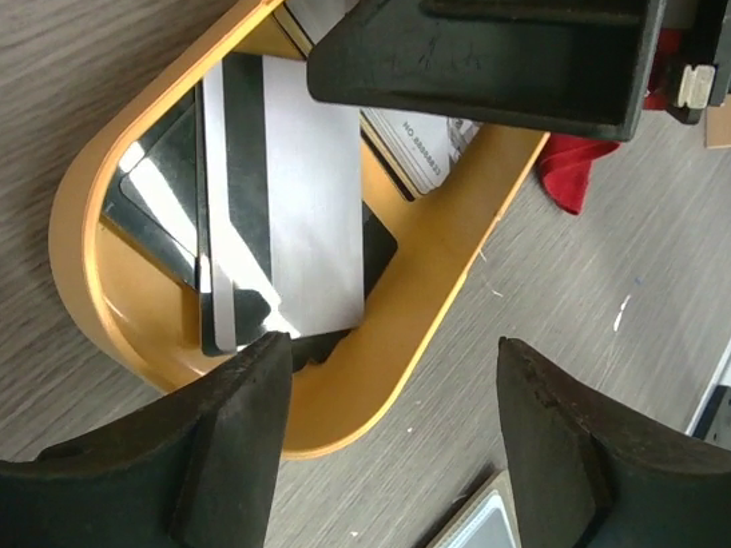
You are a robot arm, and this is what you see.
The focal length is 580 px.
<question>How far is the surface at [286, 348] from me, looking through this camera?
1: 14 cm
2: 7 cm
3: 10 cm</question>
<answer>1</answer>
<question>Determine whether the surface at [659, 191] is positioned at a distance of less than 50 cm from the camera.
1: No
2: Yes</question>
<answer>2</answer>
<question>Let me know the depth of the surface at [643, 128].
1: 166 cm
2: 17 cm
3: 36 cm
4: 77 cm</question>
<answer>3</answer>
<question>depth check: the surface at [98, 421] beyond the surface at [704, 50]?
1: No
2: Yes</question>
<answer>2</answer>
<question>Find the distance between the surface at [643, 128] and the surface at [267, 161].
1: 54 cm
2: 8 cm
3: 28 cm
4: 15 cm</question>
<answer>3</answer>
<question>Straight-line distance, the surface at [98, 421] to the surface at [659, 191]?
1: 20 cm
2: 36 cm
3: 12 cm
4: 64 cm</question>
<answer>2</answer>
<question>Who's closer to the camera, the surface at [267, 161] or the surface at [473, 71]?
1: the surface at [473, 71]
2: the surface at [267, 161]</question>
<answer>1</answer>
